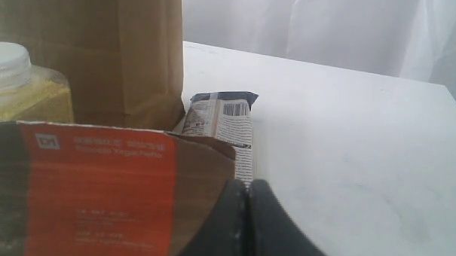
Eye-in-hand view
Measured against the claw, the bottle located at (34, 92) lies left.
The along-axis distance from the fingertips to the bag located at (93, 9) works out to 8.6 inches.
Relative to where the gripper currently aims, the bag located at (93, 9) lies 4.8 inches left and 1.7 inches up.
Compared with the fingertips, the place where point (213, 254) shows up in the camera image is lower.
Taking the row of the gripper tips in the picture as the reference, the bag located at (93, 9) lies above it.
